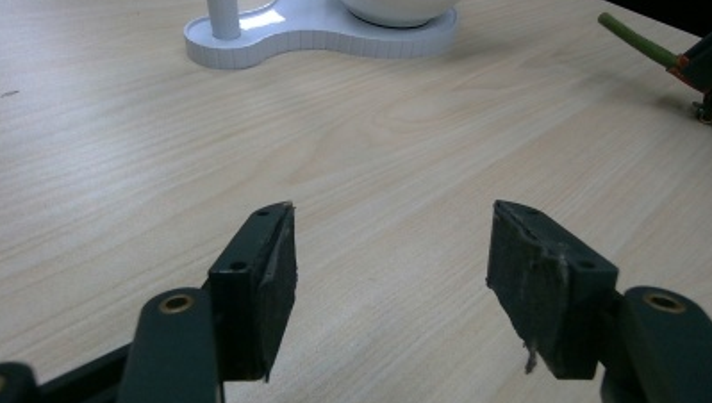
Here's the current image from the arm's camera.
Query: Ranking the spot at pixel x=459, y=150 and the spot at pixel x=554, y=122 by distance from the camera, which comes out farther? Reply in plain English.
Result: Between the spot at pixel x=459, y=150 and the spot at pixel x=554, y=122, the one lying at greater depth is the spot at pixel x=554, y=122.
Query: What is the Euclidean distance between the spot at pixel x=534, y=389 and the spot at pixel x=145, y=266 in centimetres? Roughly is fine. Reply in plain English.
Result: The vector from the spot at pixel x=534, y=389 to the spot at pixel x=145, y=266 has a length of 16 centimetres.
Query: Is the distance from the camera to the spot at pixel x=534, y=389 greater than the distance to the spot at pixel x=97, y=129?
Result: No
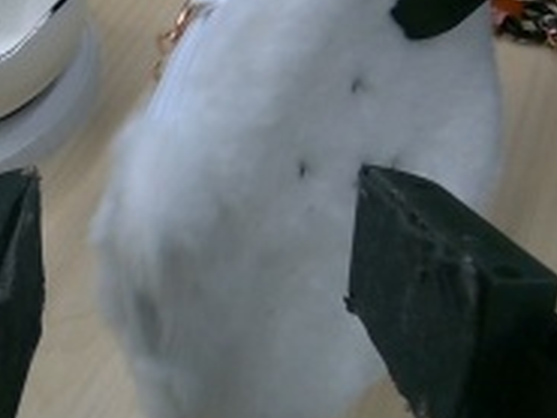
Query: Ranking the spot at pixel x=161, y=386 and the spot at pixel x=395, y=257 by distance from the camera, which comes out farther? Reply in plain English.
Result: Between the spot at pixel x=161, y=386 and the spot at pixel x=395, y=257, the one lying at greater depth is the spot at pixel x=161, y=386.
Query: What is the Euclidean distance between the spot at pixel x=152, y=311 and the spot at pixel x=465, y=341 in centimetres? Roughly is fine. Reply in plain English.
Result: The vector from the spot at pixel x=152, y=311 to the spot at pixel x=465, y=341 has a length of 6 centimetres.
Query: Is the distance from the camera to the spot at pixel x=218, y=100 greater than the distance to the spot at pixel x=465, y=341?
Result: Yes
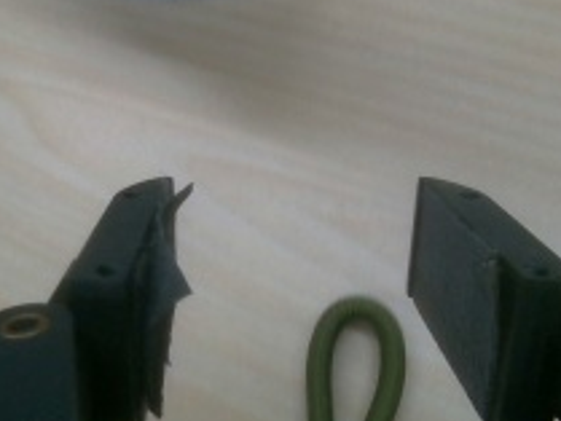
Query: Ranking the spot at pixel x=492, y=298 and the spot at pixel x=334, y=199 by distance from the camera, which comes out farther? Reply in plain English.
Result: Between the spot at pixel x=492, y=298 and the spot at pixel x=334, y=199, the one lying at greater depth is the spot at pixel x=334, y=199.
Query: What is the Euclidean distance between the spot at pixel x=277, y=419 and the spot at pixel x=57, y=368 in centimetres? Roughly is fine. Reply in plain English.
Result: The vector from the spot at pixel x=277, y=419 to the spot at pixel x=57, y=368 has a length of 12 centimetres.
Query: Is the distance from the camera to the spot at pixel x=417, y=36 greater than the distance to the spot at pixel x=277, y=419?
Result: Yes
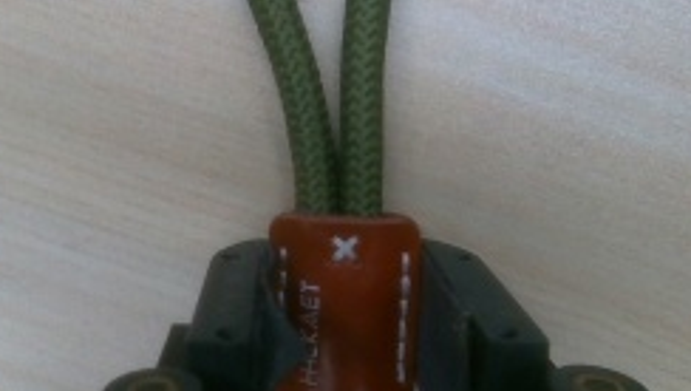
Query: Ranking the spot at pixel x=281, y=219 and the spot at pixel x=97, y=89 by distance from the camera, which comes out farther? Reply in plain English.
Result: Between the spot at pixel x=281, y=219 and the spot at pixel x=97, y=89, the one lying at greater depth is the spot at pixel x=97, y=89.
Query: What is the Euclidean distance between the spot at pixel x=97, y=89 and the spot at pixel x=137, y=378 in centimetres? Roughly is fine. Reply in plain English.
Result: The vector from the spot at pixel x=97, y=89 to the spot at pixel x=137, y=378 has a length of 6 centimetres.
